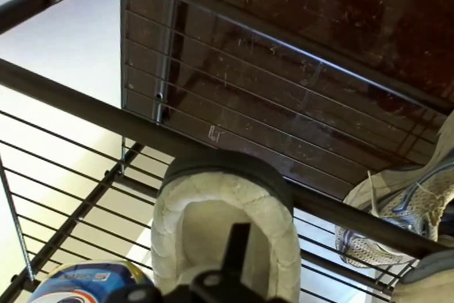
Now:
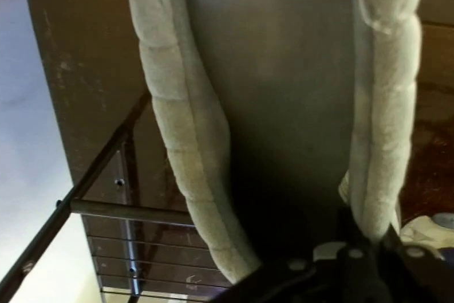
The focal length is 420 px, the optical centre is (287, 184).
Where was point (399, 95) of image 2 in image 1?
moved
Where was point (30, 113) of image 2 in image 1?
out of view
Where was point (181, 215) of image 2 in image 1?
[233, 5]
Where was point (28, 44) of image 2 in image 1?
out of view
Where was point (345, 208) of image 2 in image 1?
on the gripper
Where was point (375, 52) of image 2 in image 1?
moved
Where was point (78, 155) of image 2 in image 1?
out of view
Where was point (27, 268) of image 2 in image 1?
out of view
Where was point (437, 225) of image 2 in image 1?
out of view
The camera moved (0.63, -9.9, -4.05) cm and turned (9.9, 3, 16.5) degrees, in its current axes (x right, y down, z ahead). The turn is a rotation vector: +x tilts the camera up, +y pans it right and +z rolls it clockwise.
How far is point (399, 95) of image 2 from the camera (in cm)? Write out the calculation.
In image 1: it moved, so can't triangulate
Estimated depth ≈ 12.1 cm
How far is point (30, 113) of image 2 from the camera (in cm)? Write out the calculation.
In image 1: out of view, so can't triangulate
Estimated depth ≈ 87.6 cm
